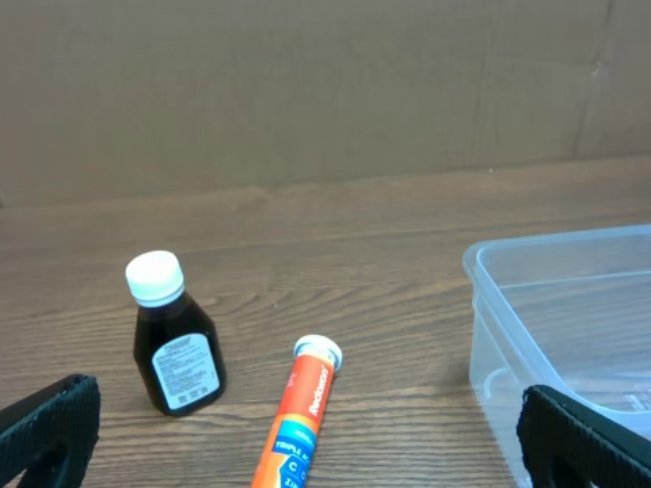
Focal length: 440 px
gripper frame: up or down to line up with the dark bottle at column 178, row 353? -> You'd move down.
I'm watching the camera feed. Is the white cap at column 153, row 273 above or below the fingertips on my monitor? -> The white cap at column 153, row 273 appears above the fingertips in the picture.
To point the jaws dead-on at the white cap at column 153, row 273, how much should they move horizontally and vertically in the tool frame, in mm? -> The sideways and vertical offset from the gripper's axis to the white cap at column 153, row 273 is 88 mm to the left and 53 mm down.
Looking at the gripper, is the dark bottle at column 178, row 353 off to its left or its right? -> Left, as far as I can tell.
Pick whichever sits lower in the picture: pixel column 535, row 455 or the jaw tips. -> In the picture, pixel column 535, row 455 appears lower than the jaw tips.
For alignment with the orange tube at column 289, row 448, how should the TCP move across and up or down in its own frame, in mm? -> Go 10 mm to the left and 130 mm down.
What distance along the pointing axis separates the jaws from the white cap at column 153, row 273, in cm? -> 14.8 cm.
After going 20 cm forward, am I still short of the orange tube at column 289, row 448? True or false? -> false
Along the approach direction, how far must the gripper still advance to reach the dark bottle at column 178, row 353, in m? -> Roughly 0.141 m.
